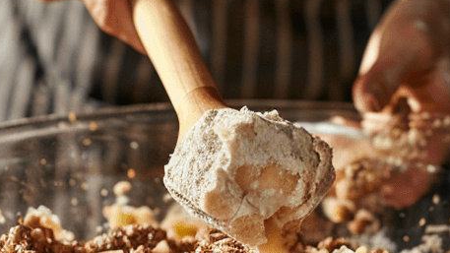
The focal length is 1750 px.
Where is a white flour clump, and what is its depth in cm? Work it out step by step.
Location: (250, 172)
Edges: (167, 163), (333, 180)
Span in the image = sqrt((333 - 167)^2 + (180 - 163)^2) = 167 px
True span: about 7.0 cm
Depth = focal length * true span / span in the image = 1750 * 7.0 / 167 = 73.4 cm
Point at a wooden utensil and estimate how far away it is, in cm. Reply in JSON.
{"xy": [178, 66], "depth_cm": 79.1}
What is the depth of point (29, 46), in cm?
112.0
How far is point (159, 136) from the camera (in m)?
0.89
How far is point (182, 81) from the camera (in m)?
0.78
